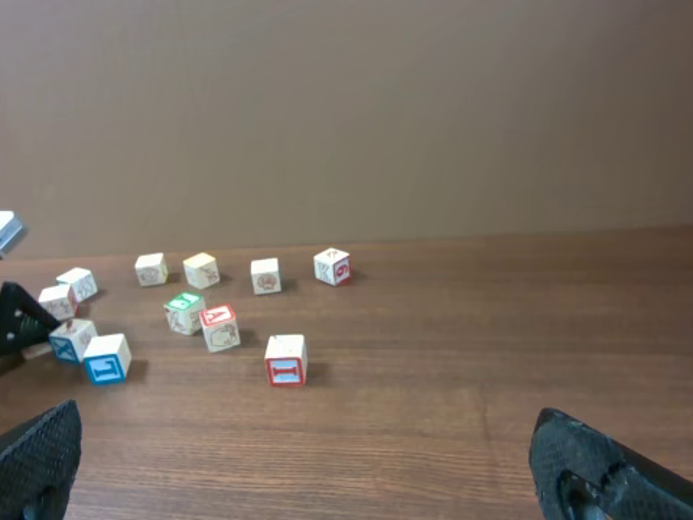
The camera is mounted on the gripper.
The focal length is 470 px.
<question>Let me check the distance from pixel (542, 29) to pixel (539, 133).
[1] 0.112 m
[2] 0.072 m</question>
<answer>[1] 0.112 m</answer>
<question>What is the depth value of pixel (399, 77)?
[1] 0.372 m
[2] 0.541 m</question>
<answer>[2] 0.541 m</answer>
<question>Tell me: pixel (542, 29) or pixel (233, 434), which is nearer the camera?
[1] pixel (233, 434)
[2] pixel (542, 29)</question>
<answer>[1] pixel (233, 434)</answer>
<question>Pixel (545, 178) — depth?
[1] 1.100 m
[2] 0.589 m
[3] 3.834 m
[4] 2.054 m</question>
<answer>[2] 0.589 m</answer>
<question>From this vantage point, how far off is pixel (539, 133)?
[1] 0.566 m
[2] 0.836 m</question>
<answer>[1] 0.566 m</answer>
<question>Could you work out the distance between pixel (7, 88) and pixel (305, 306)?
[1] 0.058 m
[2] 0.117 m
[3] 0.473 m
[4] 0.235 m</question>
<answer>[3] 0.473 m</answer>
<question>what is distance of pixel (7, 88) to the camera
[1] 1.103 m
[2] 0.553 m</question>
<answer>[2] 0.553 m</answer>
